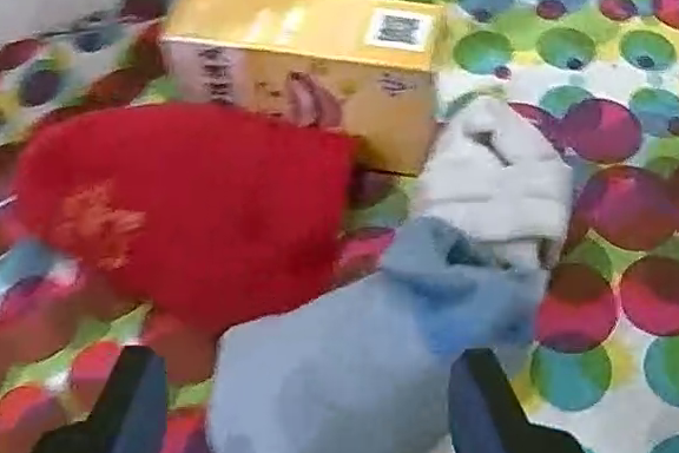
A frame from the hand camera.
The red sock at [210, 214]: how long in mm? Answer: Around 99 mm
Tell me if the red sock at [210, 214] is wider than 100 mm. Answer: No
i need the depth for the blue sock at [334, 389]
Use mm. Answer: Around 149 mm
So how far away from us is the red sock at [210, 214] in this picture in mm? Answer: Around 200 mm
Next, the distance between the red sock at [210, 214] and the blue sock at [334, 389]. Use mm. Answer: Around 69 mm
